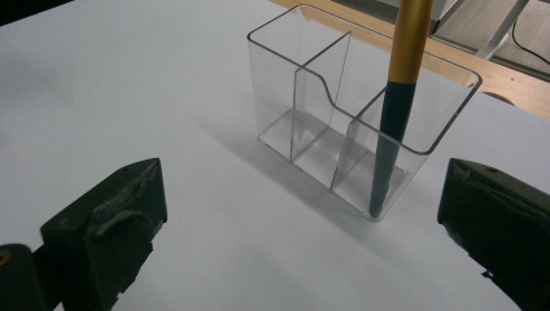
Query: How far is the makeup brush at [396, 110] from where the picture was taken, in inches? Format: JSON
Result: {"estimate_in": 6.7}
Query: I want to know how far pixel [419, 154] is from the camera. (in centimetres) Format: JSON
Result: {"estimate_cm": 13.9}
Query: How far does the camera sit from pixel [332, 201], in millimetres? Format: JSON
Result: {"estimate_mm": 220}
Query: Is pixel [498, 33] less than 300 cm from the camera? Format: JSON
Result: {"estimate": true}
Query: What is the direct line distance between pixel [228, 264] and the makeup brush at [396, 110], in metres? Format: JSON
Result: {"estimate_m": 0.149}
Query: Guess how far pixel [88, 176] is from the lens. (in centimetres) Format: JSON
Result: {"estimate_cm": 23.7}
